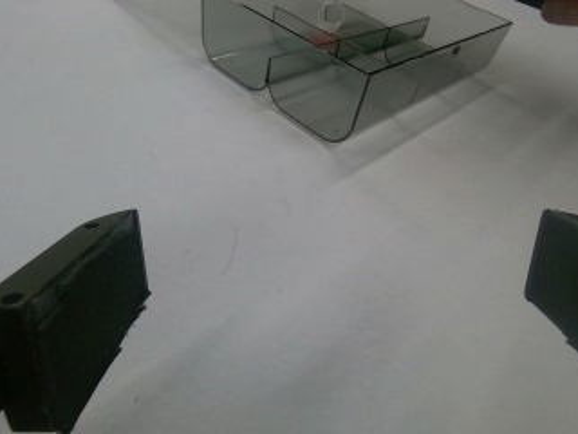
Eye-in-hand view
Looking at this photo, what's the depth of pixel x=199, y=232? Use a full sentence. The depth of pixel x=199, y=232 is 6.1 inches.
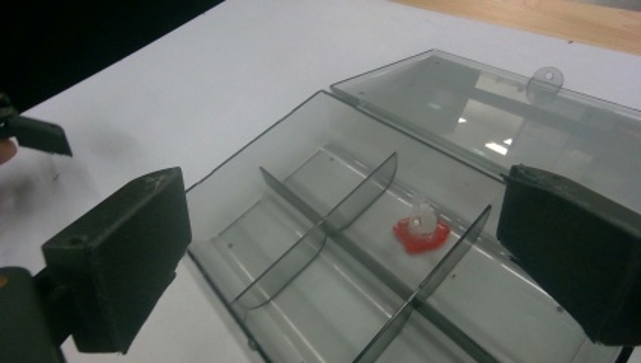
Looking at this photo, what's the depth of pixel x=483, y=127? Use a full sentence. The depth of pixel x=483, y=127 is 8.8 inches.
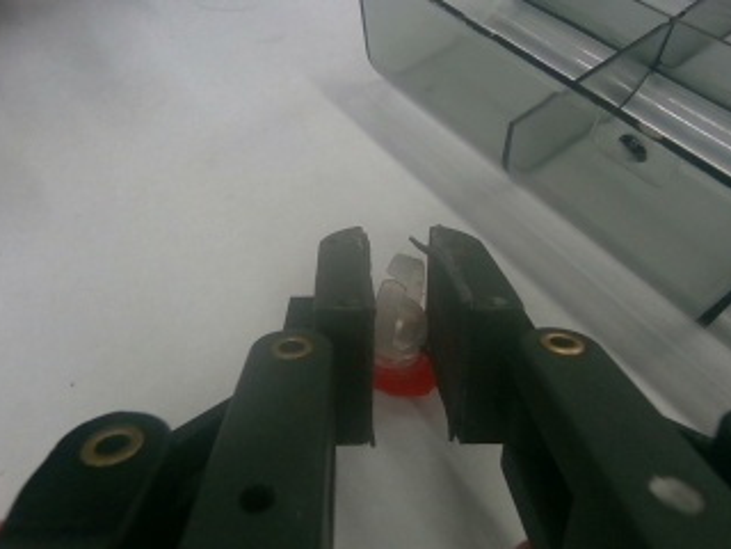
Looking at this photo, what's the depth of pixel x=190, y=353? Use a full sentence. The depth of pixel x=190, y=353 is 4.9 inches.
